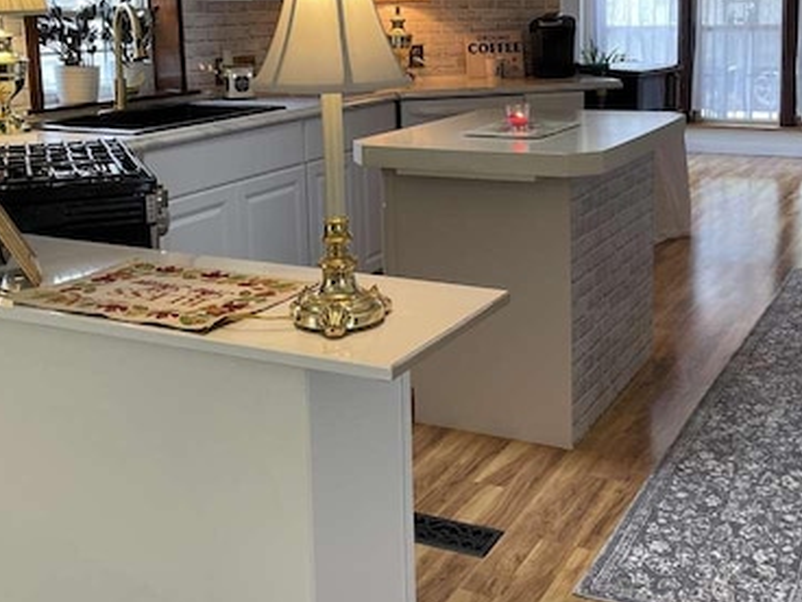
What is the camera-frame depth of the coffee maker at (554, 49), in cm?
564.5
